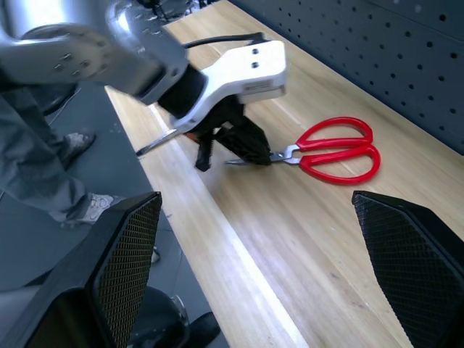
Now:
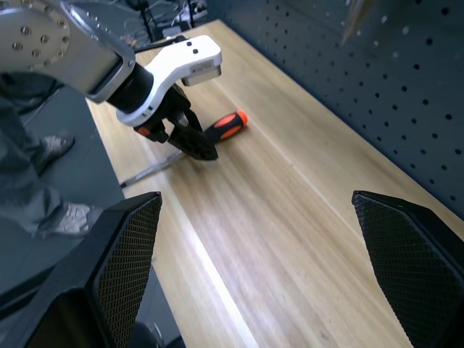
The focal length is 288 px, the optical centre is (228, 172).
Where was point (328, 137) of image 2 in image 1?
[348, 105]
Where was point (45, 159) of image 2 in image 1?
[69, 154]
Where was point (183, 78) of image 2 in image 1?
moved
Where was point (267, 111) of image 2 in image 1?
hidden
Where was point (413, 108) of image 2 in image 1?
[440, 64]
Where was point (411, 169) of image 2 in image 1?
[441, 132]
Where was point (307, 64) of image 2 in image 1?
[324, 35]
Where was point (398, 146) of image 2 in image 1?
[424, 108]
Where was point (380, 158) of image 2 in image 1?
[405, 122]
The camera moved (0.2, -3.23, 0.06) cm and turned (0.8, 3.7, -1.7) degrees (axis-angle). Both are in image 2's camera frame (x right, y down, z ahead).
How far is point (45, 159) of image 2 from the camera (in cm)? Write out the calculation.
Same point in image 1: (69, 154)
Lens distortion: small
Corrected for the turn = (69, 154) rotated by (-0.8, -3.7, 1.7) degrees = (45, 152)
Parallax in y = 152 - 159 = -7 px, too small to triangulate
Estimated depth ~ 125.3 cm
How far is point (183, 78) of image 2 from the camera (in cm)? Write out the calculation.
Same point in image 1: it moved, so can't triangulate
Estimated depth ~ 29.7 cm
